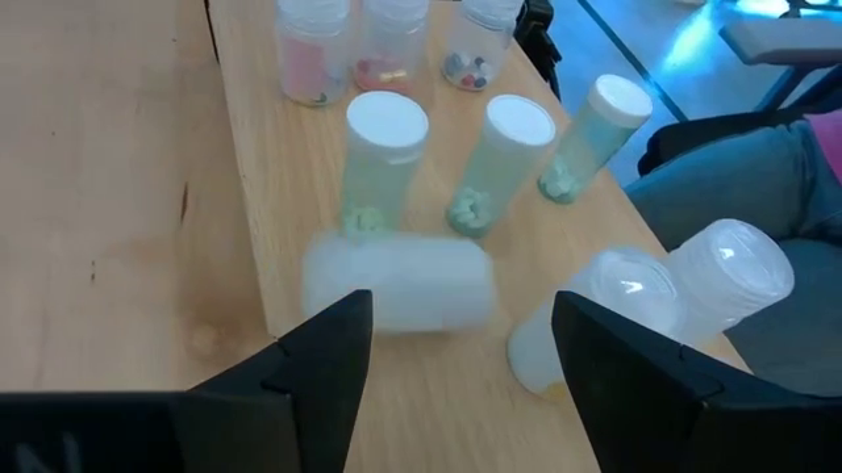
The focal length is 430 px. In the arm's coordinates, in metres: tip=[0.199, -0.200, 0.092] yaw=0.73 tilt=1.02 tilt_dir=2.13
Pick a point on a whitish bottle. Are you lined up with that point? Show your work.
Whitish bottle: at (399, 284)
Where the gripper would land if it went straight down: (408, 389)
Offset right in the picture ~ -0.011 m
Offset up in the picture ~ 0.025 m
Picture right, in the arm's axes = (cos(yaw), sin(yaw)) = (cos(0.73), sin(0.73)) = (0.745, 0.667)
Picture up, in the arm's axes = (-sin(yaw), cos(yaw)) = (-0.667, 0.745)
Move = offset right * picture right + offset up * picture up = -0.011 * (0.745, 0.667) + 0.025 * (-0.667, 0.745) = (-0.025, 0.011) m
New position = tip + move = (0.199, -0.200) + (-0.025, 0.011) = (0.174, -0.189) m
Length of the move = sqrt((-0.025)**2 + 0.011**2) = 0.027 m
Lined up (within 0.02 m)? 0.027 >= 0.02, so no
